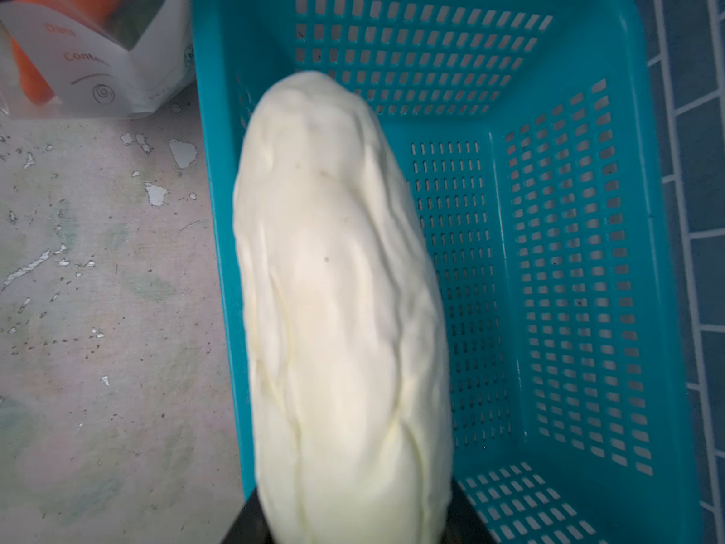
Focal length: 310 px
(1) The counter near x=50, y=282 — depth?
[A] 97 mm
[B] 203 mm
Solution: B
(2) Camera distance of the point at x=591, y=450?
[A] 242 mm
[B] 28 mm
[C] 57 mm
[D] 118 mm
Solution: A
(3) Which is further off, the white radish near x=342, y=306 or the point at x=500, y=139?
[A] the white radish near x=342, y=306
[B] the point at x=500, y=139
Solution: B
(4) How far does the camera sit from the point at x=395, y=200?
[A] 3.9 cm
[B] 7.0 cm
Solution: B
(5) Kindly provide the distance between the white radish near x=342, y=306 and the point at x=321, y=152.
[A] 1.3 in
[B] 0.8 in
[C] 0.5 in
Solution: A
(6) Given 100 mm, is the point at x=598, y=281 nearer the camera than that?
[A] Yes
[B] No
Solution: B
